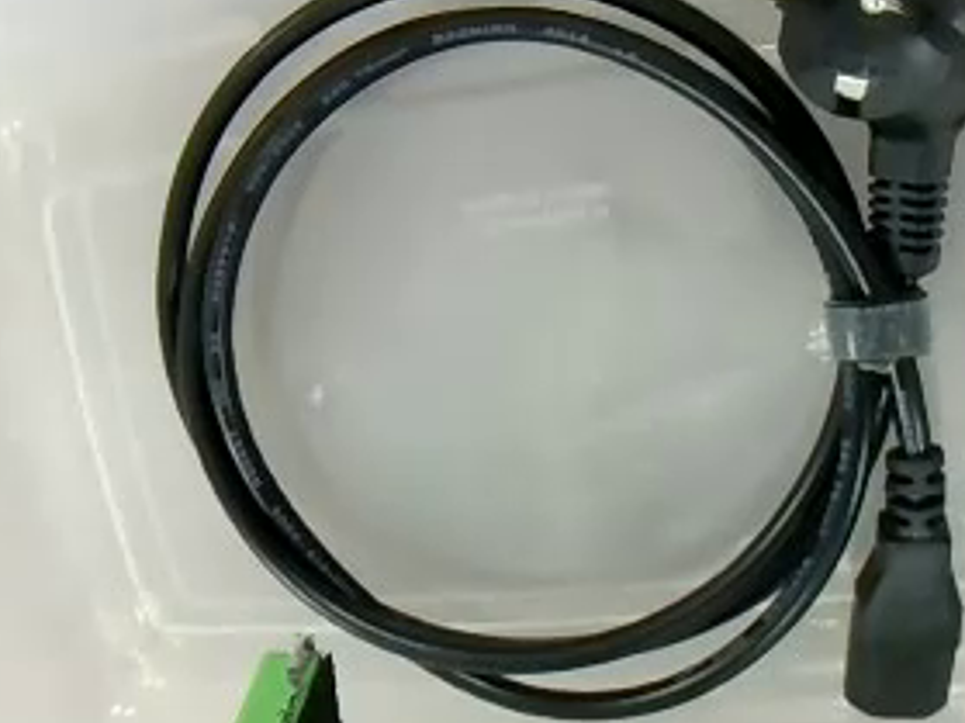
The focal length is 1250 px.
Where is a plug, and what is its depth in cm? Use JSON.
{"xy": [907, 614], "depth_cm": 24.7}
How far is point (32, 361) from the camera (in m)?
0.282
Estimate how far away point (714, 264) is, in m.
0.253
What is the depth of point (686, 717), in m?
0.285
